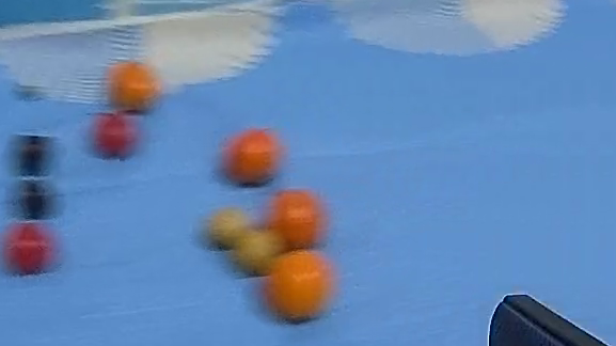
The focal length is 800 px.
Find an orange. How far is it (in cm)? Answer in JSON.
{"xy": [301, 280], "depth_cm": 42.2}
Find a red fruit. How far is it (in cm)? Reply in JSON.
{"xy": [111, 135], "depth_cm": 55.3}
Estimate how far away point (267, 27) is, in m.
0.710
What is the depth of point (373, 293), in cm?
44.2
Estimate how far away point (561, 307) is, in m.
0.422
